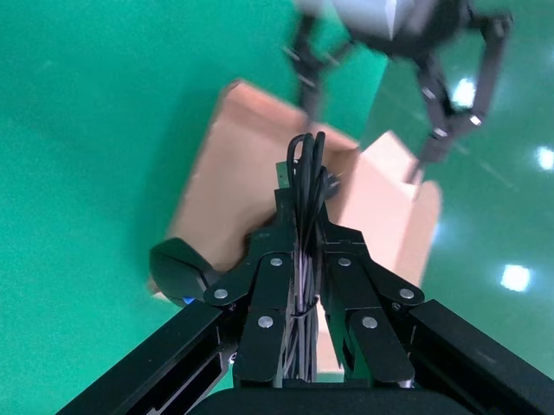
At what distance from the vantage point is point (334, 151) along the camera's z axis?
1.580ft

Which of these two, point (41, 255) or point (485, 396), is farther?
point (41, 255)

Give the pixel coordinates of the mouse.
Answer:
(179,270)

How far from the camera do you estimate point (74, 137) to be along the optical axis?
361 millimetres

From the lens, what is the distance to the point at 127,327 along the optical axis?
1.266 feet

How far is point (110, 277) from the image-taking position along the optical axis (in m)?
0.38

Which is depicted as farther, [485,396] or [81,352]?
[81,352]

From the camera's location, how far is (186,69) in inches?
16.13

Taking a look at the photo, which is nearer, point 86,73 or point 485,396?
point 485,396

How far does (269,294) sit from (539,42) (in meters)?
2.20

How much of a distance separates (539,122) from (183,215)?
76.20 inches

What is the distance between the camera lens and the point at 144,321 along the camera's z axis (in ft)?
1.29

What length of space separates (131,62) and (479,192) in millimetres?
1538

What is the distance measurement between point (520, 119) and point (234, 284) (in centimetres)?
197.6

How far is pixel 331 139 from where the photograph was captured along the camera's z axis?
18.17 inches

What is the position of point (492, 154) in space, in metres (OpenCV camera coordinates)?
(0.926, -0.228, 1.599)

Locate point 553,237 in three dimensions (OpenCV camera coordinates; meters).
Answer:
(1.347, 0.146, 1.802)

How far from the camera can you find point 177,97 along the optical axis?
0.41m
